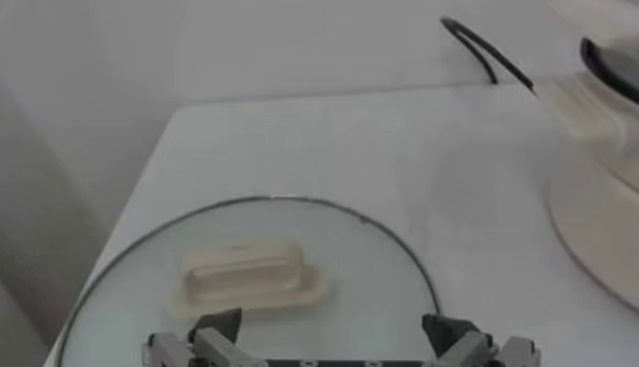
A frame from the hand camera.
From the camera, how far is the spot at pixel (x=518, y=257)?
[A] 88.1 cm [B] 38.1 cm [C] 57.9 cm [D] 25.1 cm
[B]
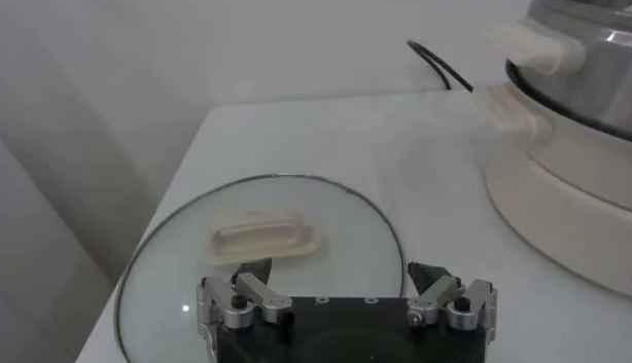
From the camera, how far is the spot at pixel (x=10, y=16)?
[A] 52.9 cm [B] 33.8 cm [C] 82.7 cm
[A]
